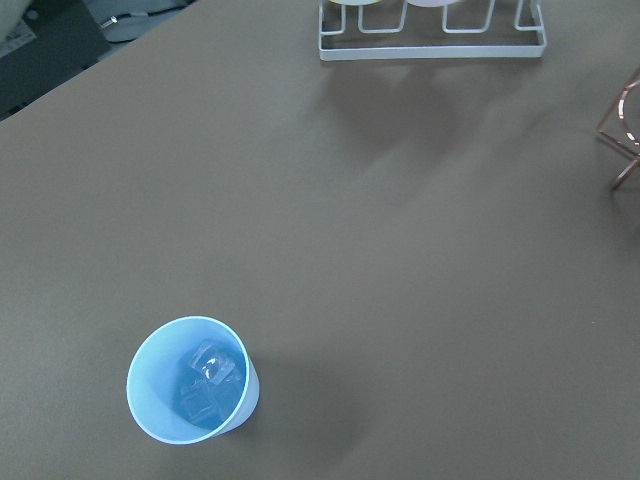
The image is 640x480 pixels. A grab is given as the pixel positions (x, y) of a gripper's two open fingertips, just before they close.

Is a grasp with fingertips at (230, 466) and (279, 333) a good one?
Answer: No

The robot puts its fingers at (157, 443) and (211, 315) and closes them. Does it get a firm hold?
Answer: Yes

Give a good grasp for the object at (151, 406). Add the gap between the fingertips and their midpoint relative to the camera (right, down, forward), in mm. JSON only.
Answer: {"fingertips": [[198, 447], [236, 330]], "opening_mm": 90, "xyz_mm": [-80, 113, 364]}

